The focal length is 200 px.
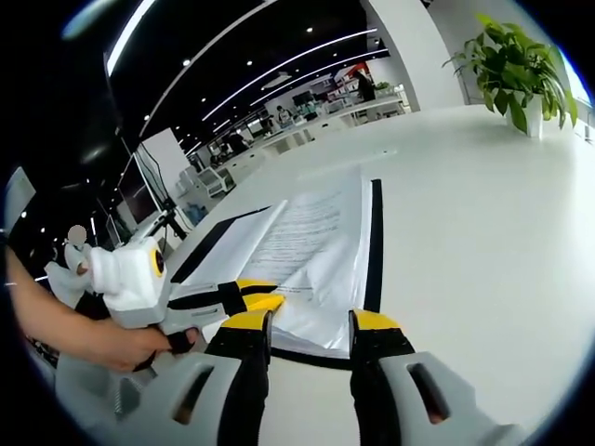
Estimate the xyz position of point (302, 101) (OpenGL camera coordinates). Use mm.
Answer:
(-79, 3679, -4922)

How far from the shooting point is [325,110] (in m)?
3.091

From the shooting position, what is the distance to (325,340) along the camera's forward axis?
5.60 inches

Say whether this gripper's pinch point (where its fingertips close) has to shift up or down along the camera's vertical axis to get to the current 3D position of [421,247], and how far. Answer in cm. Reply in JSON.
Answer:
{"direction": "up", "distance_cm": 3.9}

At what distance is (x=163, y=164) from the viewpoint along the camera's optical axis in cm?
335.4

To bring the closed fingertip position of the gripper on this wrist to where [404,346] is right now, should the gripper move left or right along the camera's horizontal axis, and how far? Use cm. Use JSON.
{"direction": "right", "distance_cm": 3.8}

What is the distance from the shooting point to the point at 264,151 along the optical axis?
2.570 meters

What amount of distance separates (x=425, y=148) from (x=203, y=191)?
3653 millimetres

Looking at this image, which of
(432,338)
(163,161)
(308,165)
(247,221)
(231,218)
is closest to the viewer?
(432,338)

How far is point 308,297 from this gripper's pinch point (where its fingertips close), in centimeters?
6.5

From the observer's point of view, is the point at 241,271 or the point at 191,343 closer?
the point at 191,343

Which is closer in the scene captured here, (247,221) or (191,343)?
(191,343)

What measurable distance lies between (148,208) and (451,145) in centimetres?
95.4

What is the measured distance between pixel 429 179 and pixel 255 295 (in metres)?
0.313

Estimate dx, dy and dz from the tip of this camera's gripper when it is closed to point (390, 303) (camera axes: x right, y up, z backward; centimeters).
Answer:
(7.3, -0.8, -3.1)

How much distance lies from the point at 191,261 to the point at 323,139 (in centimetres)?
83.1

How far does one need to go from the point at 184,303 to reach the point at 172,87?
3.950m

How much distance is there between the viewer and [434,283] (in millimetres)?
147

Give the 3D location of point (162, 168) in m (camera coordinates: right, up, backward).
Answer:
(-3.132, 1.280, -3.324)

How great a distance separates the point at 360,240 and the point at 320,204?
13.4 centimetres

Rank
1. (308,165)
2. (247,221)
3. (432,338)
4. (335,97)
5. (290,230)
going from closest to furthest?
(432,338), (290,230), (247,221), (308,165), (335,97)

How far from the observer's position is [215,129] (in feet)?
16.285

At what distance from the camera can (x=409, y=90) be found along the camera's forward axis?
1.929m

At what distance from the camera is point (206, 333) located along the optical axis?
13.8cm

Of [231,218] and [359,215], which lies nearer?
[359,215]

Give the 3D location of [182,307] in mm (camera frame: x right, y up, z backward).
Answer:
(-124, -81, -159)

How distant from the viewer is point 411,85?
176.4 centimetres
